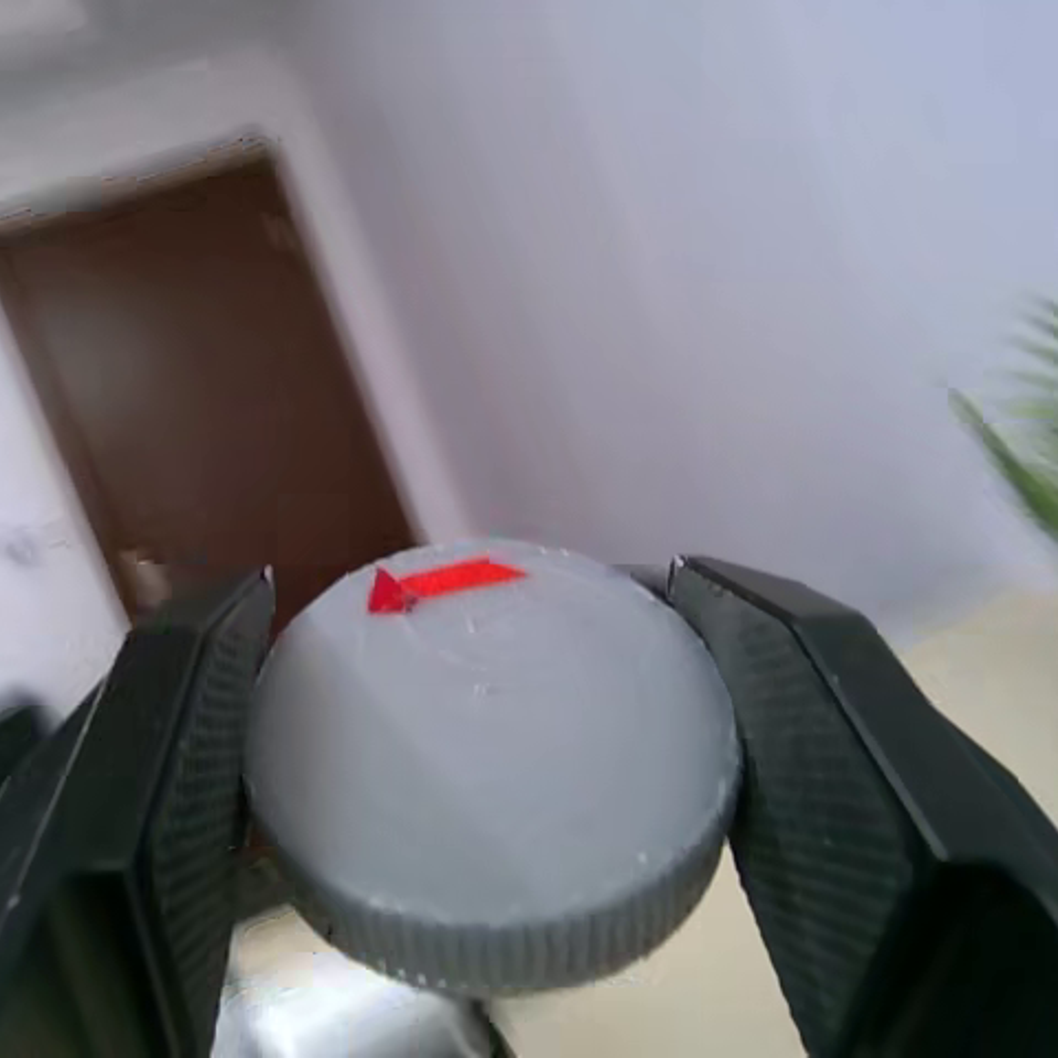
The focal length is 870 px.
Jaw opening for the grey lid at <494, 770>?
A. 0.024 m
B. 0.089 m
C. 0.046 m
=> C
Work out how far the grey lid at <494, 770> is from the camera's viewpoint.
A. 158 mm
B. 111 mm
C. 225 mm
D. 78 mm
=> D
